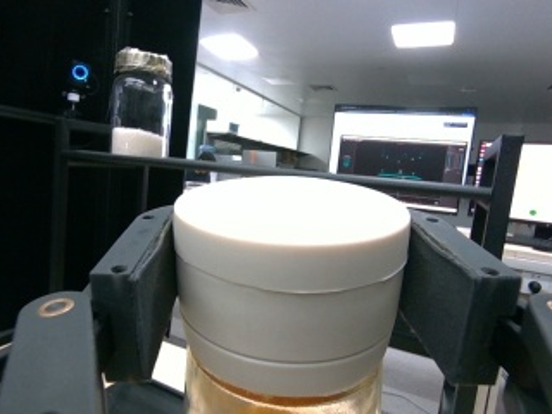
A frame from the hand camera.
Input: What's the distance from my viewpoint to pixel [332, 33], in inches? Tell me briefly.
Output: Seen from the camera, pixel [332, 33] lies at a depth of 158 inches.
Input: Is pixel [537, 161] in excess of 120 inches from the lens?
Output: No.
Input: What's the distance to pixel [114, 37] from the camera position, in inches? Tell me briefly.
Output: The distance from the camera to pixel [114, 37] is 53 inches.
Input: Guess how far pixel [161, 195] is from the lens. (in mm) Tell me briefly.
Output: Measured from the camera, pixel [161, 195] is 1504 millimeters away.
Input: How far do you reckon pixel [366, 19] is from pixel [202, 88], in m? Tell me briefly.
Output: The distance separating pixel [366, 19] and pixel [202, 88] is roughly 2.31 meters.
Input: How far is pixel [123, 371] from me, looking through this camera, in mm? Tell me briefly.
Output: The camera sees pixel [123, 371] at a depth of 71 millimeters.
